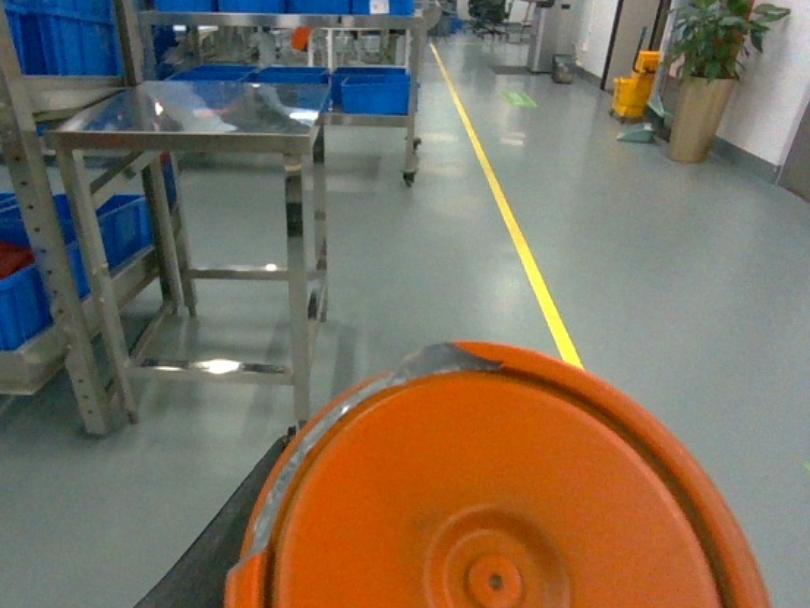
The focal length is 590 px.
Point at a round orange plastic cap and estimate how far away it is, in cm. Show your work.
Pixel: (494, 522)
Edges: (257, 500), (724, 500)
Apparent span = 724 - 257 = 467 px
Actual span ≈ 5.7 cm
Distance = focal length · actual span / apparent span = 590 · 5.7 / 467 = 7.2 cm
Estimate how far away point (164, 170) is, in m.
1.816
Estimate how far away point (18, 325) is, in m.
1.267
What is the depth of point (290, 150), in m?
1.181
